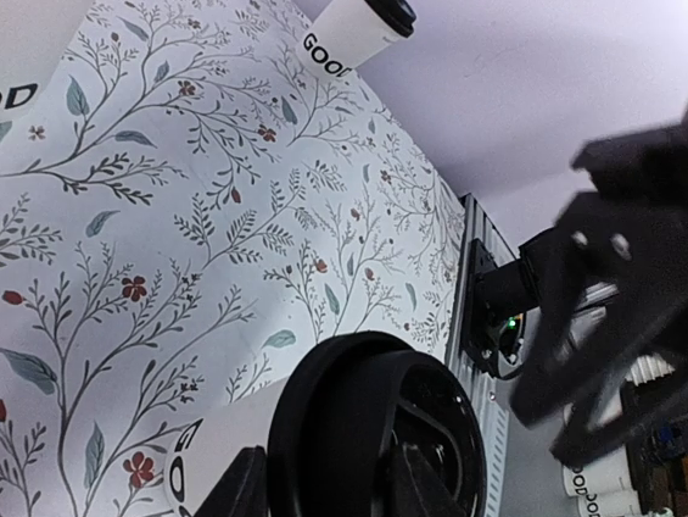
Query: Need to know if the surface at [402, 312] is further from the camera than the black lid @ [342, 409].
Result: yes
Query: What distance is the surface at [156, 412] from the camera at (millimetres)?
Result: 171 mm
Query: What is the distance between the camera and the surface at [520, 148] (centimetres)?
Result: 58.7 cm
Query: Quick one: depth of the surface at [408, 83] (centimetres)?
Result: 56.8 cm
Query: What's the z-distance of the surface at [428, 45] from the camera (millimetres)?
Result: 525 mm
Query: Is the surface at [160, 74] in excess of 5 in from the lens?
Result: yes
